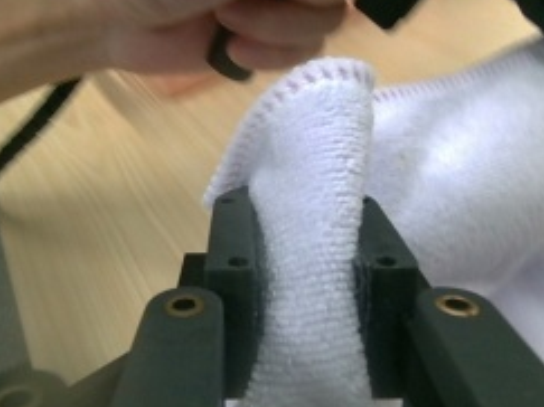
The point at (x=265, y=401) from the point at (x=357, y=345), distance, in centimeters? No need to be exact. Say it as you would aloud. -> Two centimetres.
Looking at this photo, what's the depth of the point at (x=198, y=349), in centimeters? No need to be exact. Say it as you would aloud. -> Six centimetres.
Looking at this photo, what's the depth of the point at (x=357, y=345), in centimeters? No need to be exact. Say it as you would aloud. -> Eight centimetres.
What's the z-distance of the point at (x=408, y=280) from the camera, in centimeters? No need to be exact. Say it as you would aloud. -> Eight centimetres.
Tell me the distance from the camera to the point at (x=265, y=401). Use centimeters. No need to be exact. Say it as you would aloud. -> Eight centimetres.
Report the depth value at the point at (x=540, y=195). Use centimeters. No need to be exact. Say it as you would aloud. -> Fifteen centimetres.
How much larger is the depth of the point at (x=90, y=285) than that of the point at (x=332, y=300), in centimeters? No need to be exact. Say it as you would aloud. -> Seventeen centimetres.
